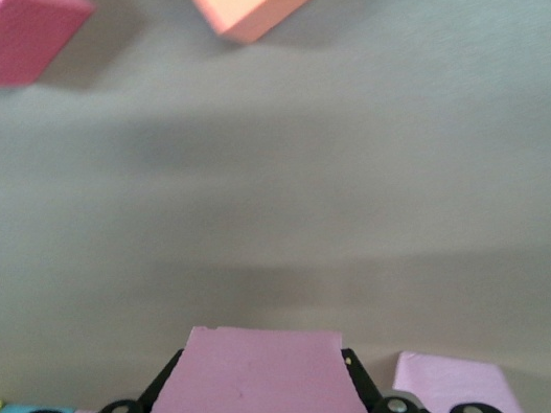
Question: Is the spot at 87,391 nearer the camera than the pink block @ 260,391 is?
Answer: no

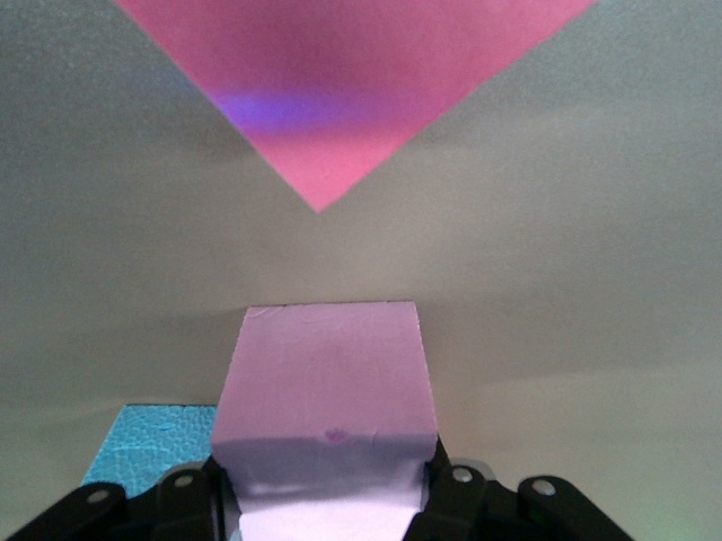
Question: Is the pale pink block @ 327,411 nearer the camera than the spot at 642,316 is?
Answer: yes

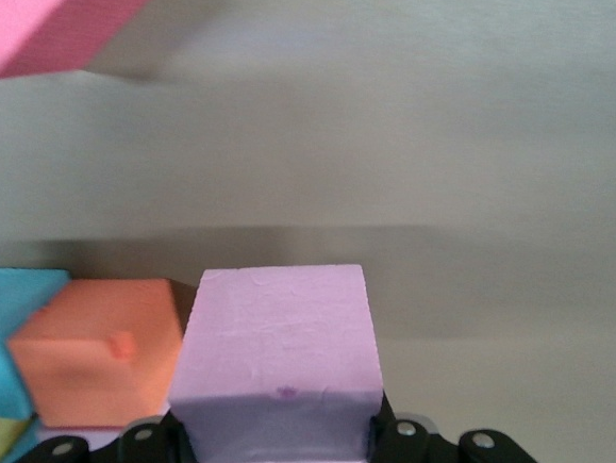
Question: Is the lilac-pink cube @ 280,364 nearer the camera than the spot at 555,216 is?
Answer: yes

